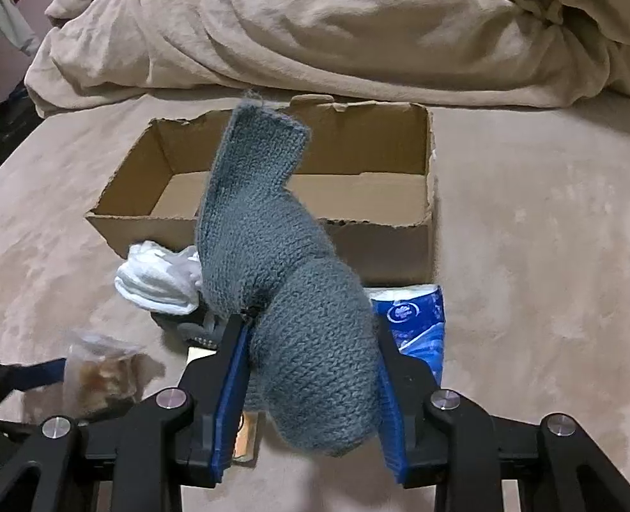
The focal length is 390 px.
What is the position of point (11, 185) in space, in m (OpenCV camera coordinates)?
(-0.473, -0.100, 0.473)

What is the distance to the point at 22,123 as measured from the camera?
1.102 meters

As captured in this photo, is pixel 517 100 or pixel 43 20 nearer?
pixel 517 100

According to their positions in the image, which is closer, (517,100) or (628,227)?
(628,227)

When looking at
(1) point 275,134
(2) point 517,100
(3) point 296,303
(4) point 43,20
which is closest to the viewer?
(3) point 296,303

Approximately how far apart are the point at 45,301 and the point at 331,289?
1.093 feet

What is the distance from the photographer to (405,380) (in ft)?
0.288

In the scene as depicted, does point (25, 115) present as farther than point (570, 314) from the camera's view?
Yes

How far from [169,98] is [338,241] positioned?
43.1 centimetres

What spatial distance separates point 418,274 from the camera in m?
0.240

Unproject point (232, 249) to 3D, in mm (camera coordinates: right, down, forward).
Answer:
(-27, -2, 129)

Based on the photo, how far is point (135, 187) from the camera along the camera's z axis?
31.9 centimetres

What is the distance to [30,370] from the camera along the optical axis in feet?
0.734

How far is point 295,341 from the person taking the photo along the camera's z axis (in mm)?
103

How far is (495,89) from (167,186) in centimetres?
35.7

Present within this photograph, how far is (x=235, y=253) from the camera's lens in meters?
0.128

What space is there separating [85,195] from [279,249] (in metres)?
0.389

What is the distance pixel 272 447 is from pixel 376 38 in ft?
1.213

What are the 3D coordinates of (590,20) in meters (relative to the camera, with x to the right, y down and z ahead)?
(0.314, -0.253, 0.301)

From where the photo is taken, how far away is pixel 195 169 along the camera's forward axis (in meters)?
0.363

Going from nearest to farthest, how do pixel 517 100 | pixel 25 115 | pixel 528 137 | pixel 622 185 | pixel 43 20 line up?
pixel 622 185 → pixel 528 137 → pixel 517 100 → pixel 25 115 → pixel 43 20

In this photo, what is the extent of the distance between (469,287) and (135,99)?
1.826 ft

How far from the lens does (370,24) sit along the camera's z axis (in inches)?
13.40
